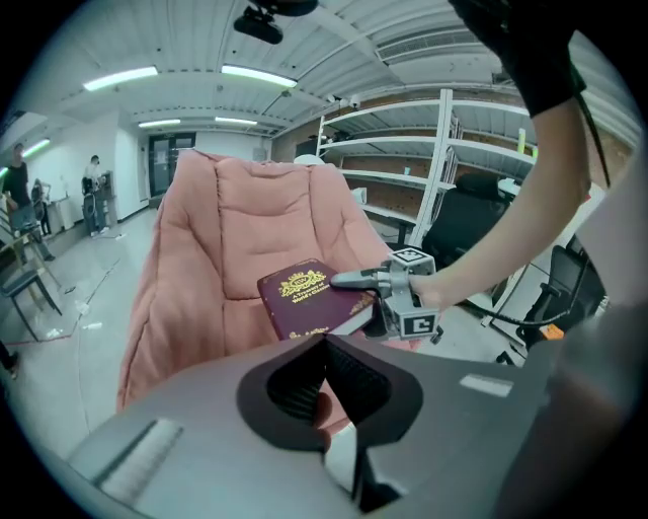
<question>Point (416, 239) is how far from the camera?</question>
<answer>1.449 metres</answer>
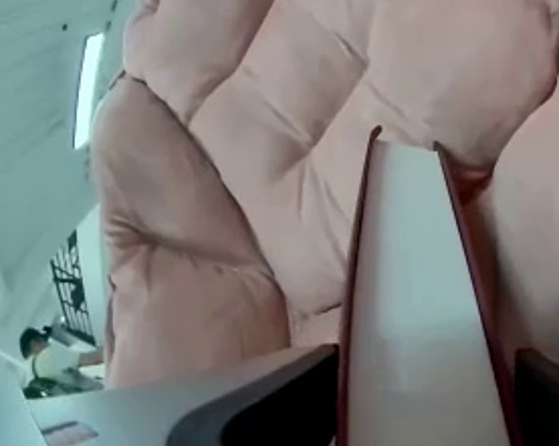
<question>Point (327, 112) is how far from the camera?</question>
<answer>0.285 metres</answer>
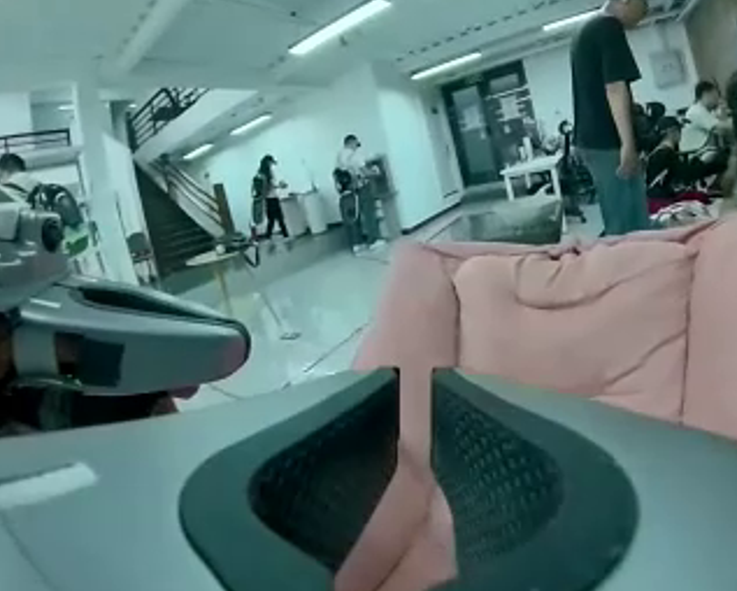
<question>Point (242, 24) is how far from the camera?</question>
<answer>2.862 metres</answer>
